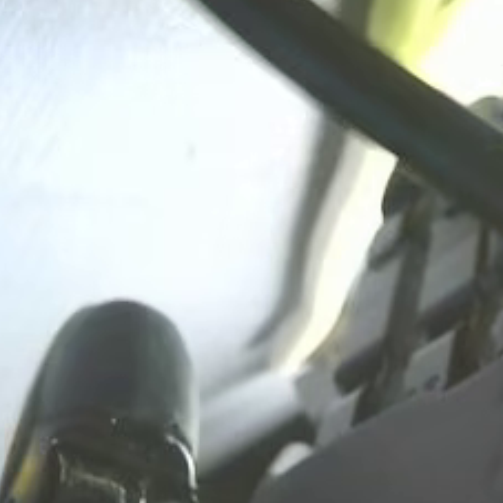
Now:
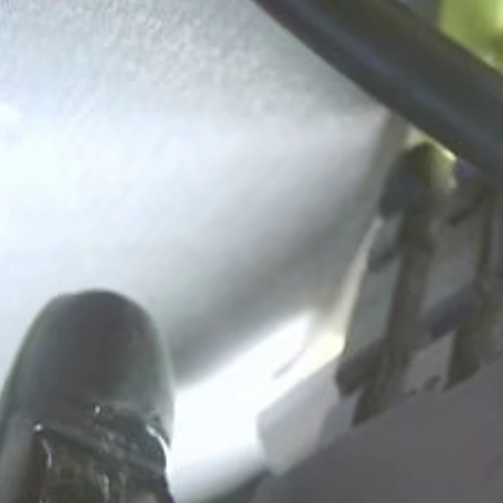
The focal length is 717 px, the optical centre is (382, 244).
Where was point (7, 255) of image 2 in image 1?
out of view
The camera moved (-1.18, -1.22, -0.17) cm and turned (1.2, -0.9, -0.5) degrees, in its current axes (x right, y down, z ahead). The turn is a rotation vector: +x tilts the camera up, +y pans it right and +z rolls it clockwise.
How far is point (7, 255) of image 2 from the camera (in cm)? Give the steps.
In image 1: out of view, so can't triangulate
Estimated depth ≈ 18.8 cm
